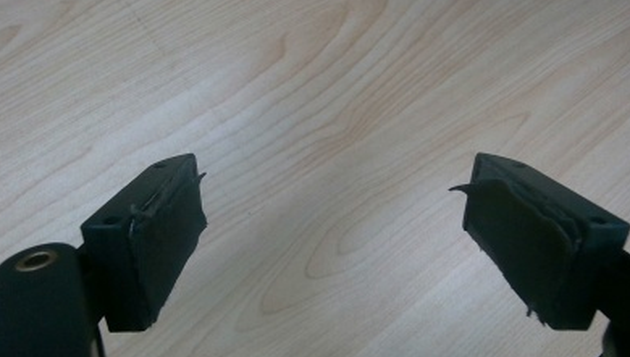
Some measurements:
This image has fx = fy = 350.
> Depth of pixel (x=84, y=226) from the viewer, in mm? Roughly is fine. Tell me briefly.
The depth is 68 mm.
> Depth of pixel (x=407, y=81) from the viewer, in mm? Roughly is fine. Tell me briefly.
The depth is 227 mm.
> Depth of pixel (x=50, y=231) from the viewer, in mm? Roughly is fine. Tell me briefly.
The depth is 184 mm.
